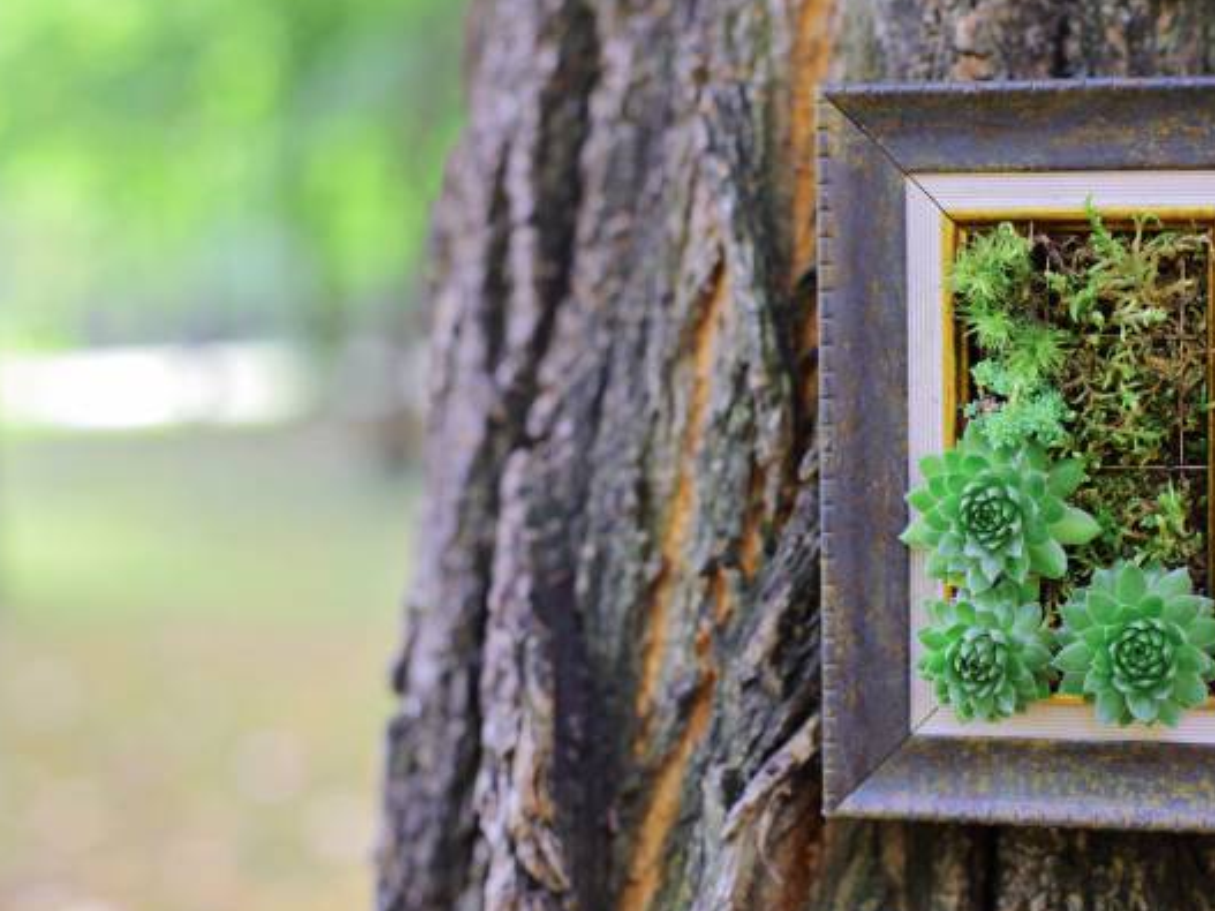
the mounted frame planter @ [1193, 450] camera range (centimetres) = 76.5
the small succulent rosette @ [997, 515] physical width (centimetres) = 5.7
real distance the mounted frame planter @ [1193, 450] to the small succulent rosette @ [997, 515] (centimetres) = 7.1
